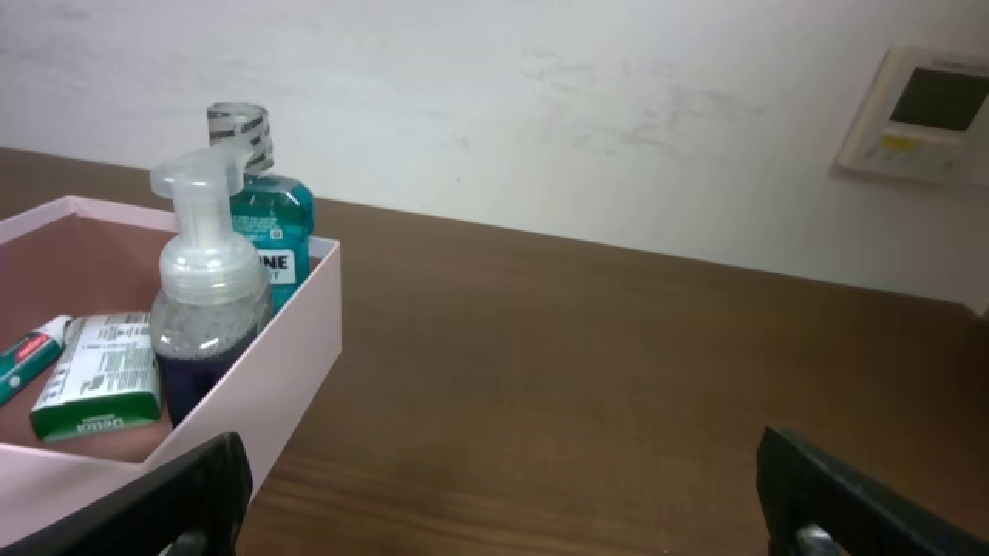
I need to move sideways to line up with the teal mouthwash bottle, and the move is 13 centimeters to the left.
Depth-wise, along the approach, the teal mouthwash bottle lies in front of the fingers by 21 centimeters.
